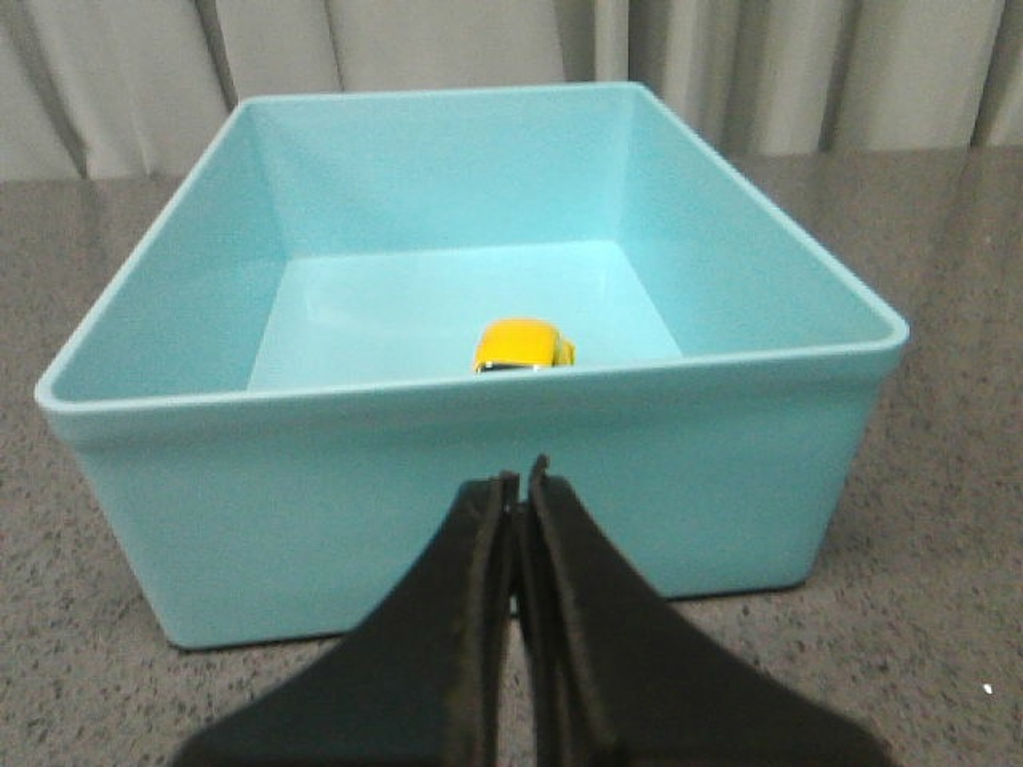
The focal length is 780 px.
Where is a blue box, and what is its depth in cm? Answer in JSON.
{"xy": [267, 403], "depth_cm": 20.1}
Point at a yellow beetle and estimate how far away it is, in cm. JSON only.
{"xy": [520, 342], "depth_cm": 33.9}
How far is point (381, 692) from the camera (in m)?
0.064
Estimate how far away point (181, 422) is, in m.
0.201
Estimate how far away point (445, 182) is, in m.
0.492
